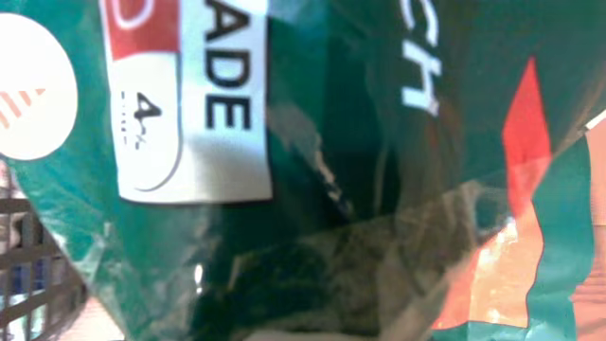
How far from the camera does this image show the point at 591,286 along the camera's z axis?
39.2cm

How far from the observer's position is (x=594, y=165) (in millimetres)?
413

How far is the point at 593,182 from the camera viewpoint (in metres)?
0.413

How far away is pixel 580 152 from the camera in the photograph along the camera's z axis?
416 millimetres

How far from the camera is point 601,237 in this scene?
400 mm
